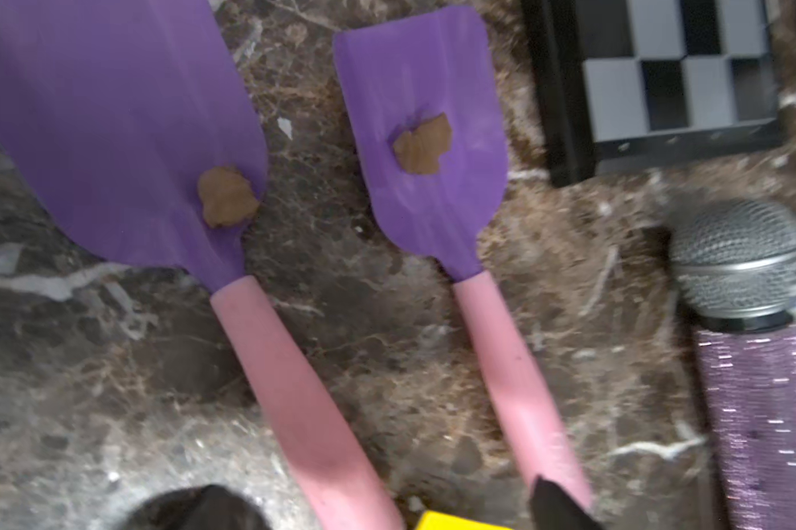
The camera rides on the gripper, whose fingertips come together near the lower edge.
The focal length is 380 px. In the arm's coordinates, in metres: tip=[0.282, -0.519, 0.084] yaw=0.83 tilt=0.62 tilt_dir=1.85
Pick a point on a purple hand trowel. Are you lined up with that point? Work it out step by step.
Purple hand trowel: pixel (415, 68)
Spot straight below the gripper: (334, 446)
Offset right in the picture ≈ 0.035 m
Offset up in the picture ≈ 0.135 m
Picture right, in the arm's axes = (cos(yaw), sin(yaw)) = (cos(0.83), sin(0.83)) = (0.675, 0.738)
Picture up, in the arm's axes = (-sin(yaw), cos(yaw)) = (-0.738, 0.675)
Move = offset right * picture right + offset up * picture up = 0.035 * (0.675, 0.738) + 0.135 * (-0.738, 0.675) = (-0.076, 0.117) m
Target = tip + move = (0.282, -0.519) + (-0.076, 0.117) = (0.206, -0.402) m
Length of the move = sqrt((-0.076)^2 + 0.117^2) = 0.140 m
Lined up (within 0.02 m)? 0.140 >= 0.02, so no
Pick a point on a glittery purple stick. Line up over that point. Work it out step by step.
Glittery purple stick: pixel (757, 369)
Spot straight below the gripper: (334, 446)
Offset right in the picture ≈ 0.212 m
Offset up in the picture ≈ 0.015 m
Picture right, in the arm's axes = (cos(yaw), sin(yaw)) = (cos(0.83), sin(0.83)) = (0.675, 0.738)
Picture up, in the arm's axes = (-sin(yaw), cos(yaw)) = (-0.738, 0.675)
Move = offset right * picture right + offset up * picture up = 0.212 * (0.675, 0.738) + 0.015 * (-0.738, 0.675) = (0.132, 0.167) m
Target = tip + move = (0.282, -0.519) + (0.132, 0.167) = (0.414, -0.352) m
Length of the move = sqrt(0.132^2 + 0.167^2) = 0.213 m
Already lined up (within 0.02 m)? 0.213 >= 0.02, so no
